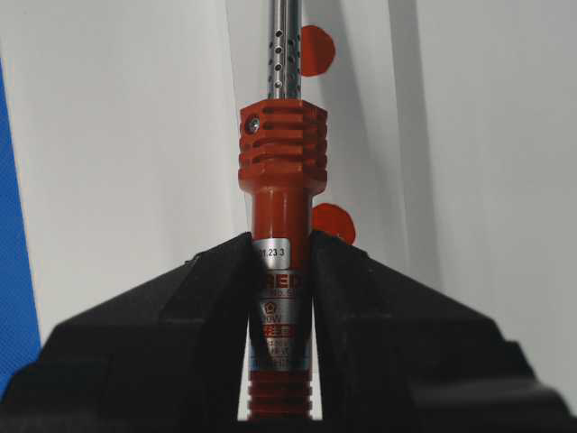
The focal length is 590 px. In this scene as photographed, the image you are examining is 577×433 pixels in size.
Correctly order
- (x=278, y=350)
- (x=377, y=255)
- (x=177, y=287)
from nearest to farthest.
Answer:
(x=177, y=287)
(x=278, y=350)
(x=377, y=255)

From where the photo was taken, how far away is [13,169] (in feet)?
0.760

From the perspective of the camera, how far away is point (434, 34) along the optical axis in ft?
0.724

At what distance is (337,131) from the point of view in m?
0.195

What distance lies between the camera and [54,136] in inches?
9.04

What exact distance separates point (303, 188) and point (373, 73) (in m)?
0.067

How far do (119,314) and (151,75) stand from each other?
0.157 metres

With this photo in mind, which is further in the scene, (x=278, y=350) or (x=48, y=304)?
(x=48, y=304)

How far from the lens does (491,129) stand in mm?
221

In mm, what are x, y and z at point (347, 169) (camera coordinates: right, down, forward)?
(21, -19, 196)

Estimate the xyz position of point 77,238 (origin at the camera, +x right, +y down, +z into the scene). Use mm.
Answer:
(-81, 5, 230)

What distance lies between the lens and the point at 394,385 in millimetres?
73

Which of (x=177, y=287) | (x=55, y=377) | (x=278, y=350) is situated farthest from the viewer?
(x=278, y=350)

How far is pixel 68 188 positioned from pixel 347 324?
0.176 meters

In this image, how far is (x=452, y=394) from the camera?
0.069 metres

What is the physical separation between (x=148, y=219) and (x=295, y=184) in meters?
0.095

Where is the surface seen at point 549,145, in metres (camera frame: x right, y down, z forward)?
(0.100, -0.030, 0.220)

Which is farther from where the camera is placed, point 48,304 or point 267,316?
point 48,304

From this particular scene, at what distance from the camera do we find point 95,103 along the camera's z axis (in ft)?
0.749

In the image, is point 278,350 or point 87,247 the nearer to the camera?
point 278,350

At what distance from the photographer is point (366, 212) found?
0.197m

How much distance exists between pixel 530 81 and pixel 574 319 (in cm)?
9.2

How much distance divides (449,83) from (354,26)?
0.047 m
